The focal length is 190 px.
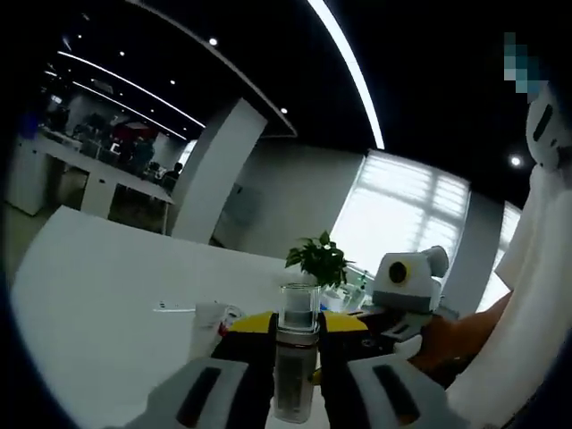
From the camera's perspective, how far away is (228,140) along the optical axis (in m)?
2.444

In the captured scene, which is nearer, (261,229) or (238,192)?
(261,229)

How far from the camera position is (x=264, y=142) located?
146.03 inches

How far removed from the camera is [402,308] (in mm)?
159

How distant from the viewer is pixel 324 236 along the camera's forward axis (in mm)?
1150

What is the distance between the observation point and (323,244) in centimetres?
116.6

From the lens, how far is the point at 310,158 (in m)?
3.068

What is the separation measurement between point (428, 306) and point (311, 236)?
2.580 m

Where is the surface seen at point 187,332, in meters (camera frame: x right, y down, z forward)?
(-0.260, 0.255, 0.351)

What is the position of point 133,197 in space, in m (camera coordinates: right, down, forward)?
(-2.628, -0.472, 2.223)

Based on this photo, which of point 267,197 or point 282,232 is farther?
point 267,197

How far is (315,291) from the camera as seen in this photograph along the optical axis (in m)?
0.115

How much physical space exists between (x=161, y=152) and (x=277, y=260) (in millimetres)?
5793

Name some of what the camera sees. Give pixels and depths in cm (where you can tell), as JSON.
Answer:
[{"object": "white table", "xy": [98, 296]}, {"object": "potted green plant", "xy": [319, 259], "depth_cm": 102.2}, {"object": "white tube", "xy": [207, 326], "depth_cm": 24.6}, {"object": "slim greyish bottle", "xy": [295, 380], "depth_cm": 9.6}]

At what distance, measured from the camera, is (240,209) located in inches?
136.40

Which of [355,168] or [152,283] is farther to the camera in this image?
[355,168]

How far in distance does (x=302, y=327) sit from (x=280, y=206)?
3016 millimetres

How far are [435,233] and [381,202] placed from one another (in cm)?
88.6
